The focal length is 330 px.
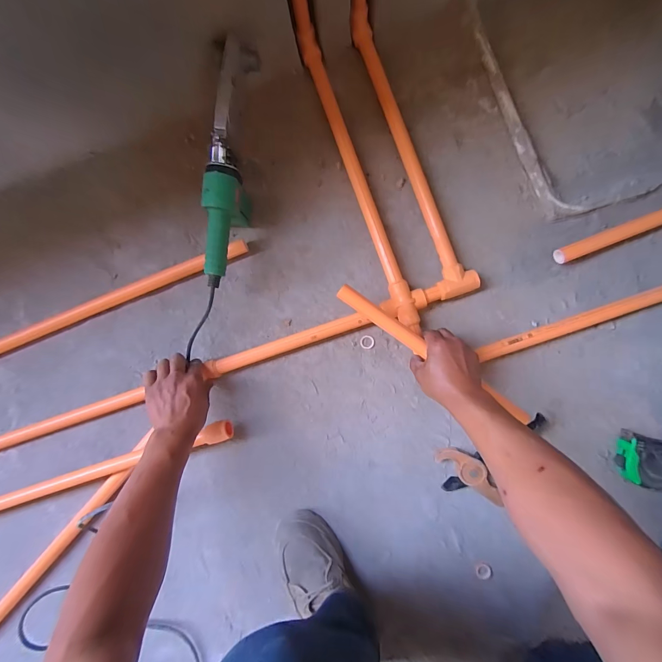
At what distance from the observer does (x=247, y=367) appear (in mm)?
610

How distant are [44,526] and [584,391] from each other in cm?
107.3

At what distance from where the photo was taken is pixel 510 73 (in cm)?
58.1

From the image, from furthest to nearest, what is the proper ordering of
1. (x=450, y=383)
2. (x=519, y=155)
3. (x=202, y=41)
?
(x=519, y=155) → (x=202, y=41) → (x=450, y=383)

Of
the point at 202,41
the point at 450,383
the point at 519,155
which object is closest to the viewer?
the point at 450,383

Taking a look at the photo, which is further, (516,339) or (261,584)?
(261,584)

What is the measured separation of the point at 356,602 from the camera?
45.7 centimetres

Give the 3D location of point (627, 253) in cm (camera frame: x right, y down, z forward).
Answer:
(50.7, -13.3, 56.1)

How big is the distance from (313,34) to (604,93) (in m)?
0.52

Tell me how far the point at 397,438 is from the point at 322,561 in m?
0.23

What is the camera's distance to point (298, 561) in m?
0.55

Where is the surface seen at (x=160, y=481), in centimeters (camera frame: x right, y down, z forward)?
(-22.4, 19.8, 43.1)

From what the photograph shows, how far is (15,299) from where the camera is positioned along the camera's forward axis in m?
0.67

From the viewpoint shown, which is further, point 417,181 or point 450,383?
point 417,181

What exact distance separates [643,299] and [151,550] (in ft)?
2.67

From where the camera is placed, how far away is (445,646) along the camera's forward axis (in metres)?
0.57

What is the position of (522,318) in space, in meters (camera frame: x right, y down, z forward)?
(0.337, -0.022, 0.578)

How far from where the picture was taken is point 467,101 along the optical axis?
59.1 centimetres

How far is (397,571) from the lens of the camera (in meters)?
0.58

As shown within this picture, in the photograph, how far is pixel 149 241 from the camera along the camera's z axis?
2.063ft

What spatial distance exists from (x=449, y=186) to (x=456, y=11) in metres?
0.30

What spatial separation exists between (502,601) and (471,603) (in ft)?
0.17

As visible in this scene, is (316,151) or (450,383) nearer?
(450,383)
